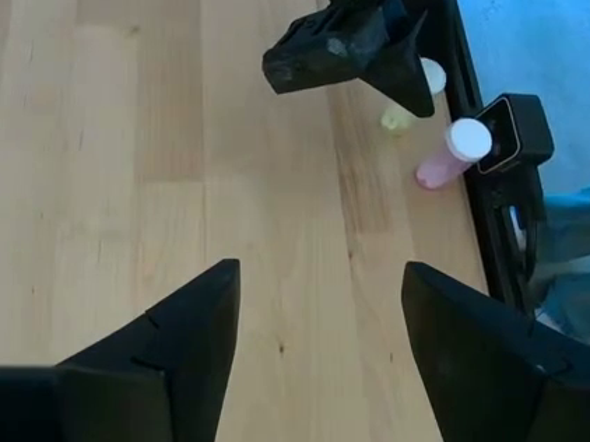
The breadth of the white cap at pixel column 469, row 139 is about 2.8 cm.
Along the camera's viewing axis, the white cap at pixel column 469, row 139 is 27.4 cm out.
